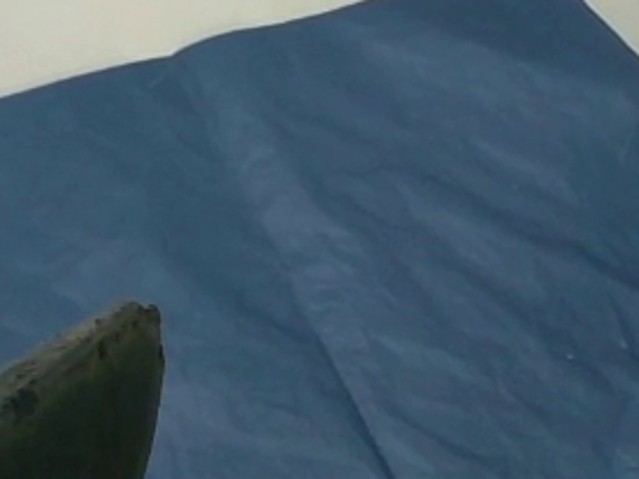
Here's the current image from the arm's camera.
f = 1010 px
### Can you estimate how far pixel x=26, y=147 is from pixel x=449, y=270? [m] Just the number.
0.216

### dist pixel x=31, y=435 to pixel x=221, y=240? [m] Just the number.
0.391

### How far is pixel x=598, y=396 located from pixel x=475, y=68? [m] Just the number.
0.200

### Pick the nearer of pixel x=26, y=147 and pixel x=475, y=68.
pixel x=26, y=147

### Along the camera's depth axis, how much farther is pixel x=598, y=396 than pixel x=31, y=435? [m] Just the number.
0.413

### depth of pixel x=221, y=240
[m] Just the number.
0.498

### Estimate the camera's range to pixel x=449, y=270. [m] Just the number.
0.526

